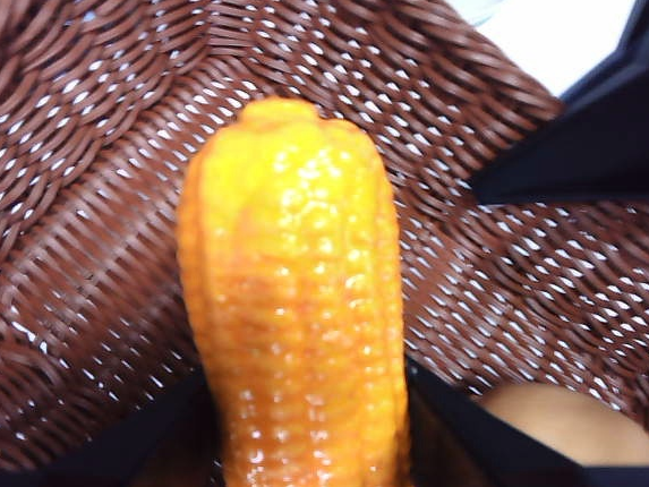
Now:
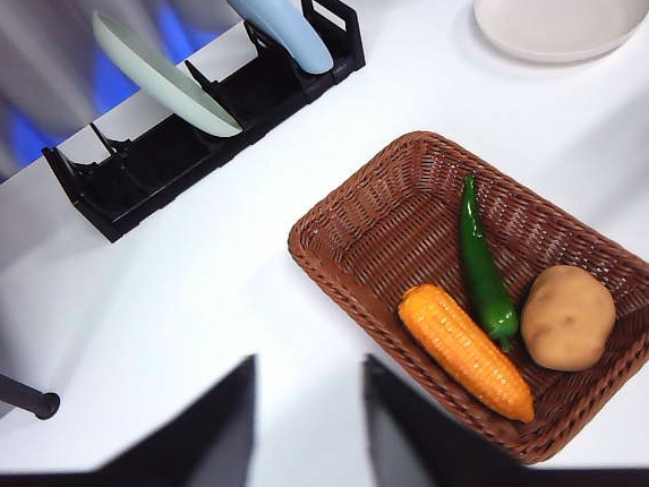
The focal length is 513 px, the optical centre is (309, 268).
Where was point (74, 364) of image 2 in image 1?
out of view
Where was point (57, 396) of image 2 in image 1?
out of view
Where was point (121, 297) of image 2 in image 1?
out of view
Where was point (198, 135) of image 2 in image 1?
out of view
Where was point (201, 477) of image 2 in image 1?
on the gripper
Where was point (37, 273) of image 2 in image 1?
out of view
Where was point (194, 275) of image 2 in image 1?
out of view
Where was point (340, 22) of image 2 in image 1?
out of view
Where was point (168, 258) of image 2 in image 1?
out of view
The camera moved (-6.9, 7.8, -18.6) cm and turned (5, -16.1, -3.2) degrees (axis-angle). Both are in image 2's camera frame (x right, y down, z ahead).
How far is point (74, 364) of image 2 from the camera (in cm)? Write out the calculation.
Match in image 1: out of view, so can't triangulate
Estimated depth ≈ 55.9 cm
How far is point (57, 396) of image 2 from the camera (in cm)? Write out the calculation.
Match in image 1: out of view, so can't triangulate
Estimated depth ≈ 54.0 cm
